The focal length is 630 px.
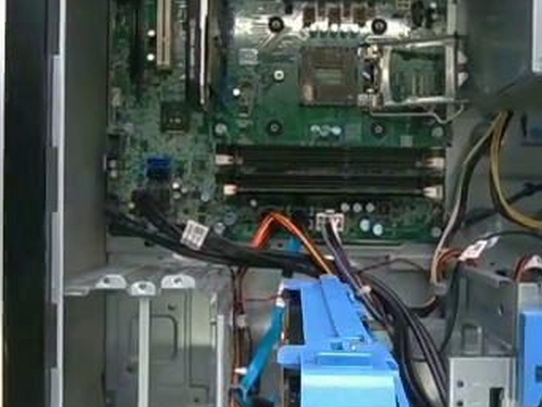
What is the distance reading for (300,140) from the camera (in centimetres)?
45.5

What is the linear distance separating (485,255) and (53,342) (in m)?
0.30

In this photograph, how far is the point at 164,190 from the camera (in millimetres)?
447

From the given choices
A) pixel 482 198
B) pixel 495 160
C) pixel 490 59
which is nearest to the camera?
pixel 490 59

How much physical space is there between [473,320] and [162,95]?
10.29 inches

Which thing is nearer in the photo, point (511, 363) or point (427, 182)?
point (511, 363)

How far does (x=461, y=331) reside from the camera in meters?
0.38

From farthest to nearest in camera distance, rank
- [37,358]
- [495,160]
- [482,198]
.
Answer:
[482,198], [495,160], [37,358]

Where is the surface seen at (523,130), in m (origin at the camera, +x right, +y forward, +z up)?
(0.187, 0.457, 0.054)

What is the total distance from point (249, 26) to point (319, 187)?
5.01 inches

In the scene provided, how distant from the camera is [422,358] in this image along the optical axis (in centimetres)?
37.5

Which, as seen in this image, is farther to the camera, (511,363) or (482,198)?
(482,198)

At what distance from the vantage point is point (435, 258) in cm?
43.8

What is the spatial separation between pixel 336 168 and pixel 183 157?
11.1cm

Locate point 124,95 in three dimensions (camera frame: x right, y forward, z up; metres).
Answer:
(-0.105, 0.456, 0.077)

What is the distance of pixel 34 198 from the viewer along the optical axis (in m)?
0.30

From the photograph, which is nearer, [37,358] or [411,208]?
[37,358]

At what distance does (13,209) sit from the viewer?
0.991 feet

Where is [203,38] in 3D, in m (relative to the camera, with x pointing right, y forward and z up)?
(-0.041, 0.384, 0.100)

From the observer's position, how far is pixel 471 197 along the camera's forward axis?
1.490ft

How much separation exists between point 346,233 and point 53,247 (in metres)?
0.21

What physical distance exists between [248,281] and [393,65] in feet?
0.61

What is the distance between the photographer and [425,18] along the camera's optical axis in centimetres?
45.0
